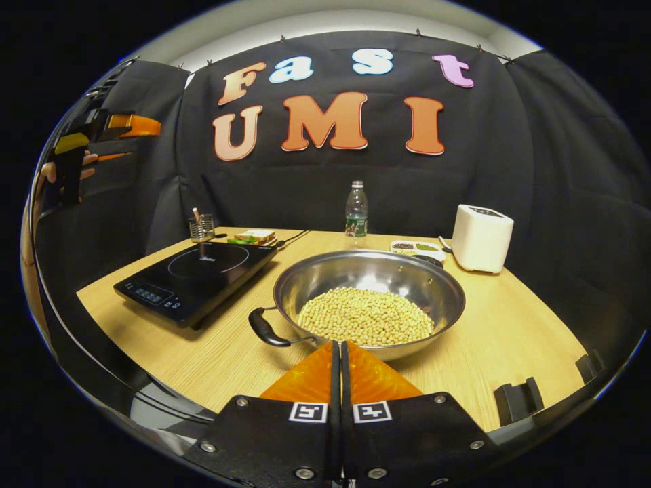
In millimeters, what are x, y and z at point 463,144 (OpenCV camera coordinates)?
(568, -480, 678)

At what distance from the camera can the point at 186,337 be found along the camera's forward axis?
25.4cm

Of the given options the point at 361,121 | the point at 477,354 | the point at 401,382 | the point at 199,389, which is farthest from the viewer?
the point at 361,121

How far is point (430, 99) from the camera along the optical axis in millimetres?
633

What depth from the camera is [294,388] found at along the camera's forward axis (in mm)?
83

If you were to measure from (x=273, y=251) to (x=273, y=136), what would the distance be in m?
0.66

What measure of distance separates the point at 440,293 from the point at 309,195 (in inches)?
29.29

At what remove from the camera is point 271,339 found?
196 millimetres

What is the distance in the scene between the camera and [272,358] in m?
0.24

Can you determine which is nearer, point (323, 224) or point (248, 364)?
point (248, 364)

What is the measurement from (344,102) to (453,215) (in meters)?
0.72

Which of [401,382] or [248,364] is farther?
[248,364]

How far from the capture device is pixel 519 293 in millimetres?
322

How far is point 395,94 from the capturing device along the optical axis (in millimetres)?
662

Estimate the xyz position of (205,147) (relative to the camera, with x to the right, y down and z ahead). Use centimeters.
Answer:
(-64.6, -58.6, 91.8)

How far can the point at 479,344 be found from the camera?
0.22 m

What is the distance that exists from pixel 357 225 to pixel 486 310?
0.41 metres
